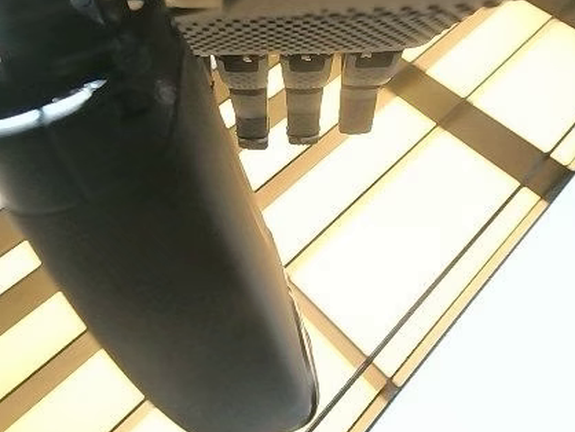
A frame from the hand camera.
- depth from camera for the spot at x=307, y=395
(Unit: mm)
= 93
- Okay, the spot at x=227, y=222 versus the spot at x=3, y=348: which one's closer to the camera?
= spot at x=227, y=222
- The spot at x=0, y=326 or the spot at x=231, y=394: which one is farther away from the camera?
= spot at x=0, y=326
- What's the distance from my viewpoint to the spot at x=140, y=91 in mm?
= 51
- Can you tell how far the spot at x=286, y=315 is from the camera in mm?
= 81
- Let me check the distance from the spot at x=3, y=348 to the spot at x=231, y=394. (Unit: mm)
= 918
